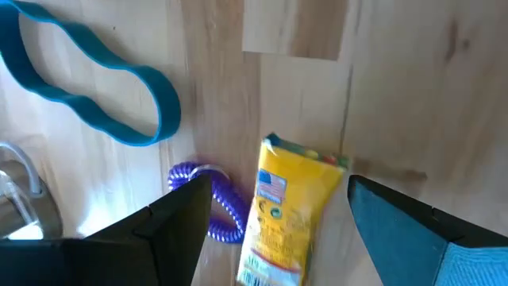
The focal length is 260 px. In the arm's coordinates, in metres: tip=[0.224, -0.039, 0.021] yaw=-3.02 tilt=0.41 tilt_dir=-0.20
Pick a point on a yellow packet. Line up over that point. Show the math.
Yellow packet: pixel (290, 210)
Where the gripper would land: (279, 189)
Gap right in the image ≈ 0.005 m
Gap up in the image ≈ -0.010 m
Image right, in the arm's axes = (cos(yaw), sin(yaw)) = (cos(-3.02), sin(-3.02)) = (-0.993, -0.121)
Image up, in the arm's axes = (-sin(yaw), cos(yaw)) = (0.121, -0.993)
Move = gap right × image right + gap up × image up = 0.005 × (-0.993, -0.121) + (-0.010) × (0.121, -0.993) = (-0.006, 0.009) m
Target = tip + move = (0.224, -0.039) + (-0.006, 0.009) = (0.218, -0.030) m
Distance to move = √((-0.006)² + 0.009²) = 0.011 m
Lined up before the move (within 0.02 m)? 0.011 < 0.02, so yes
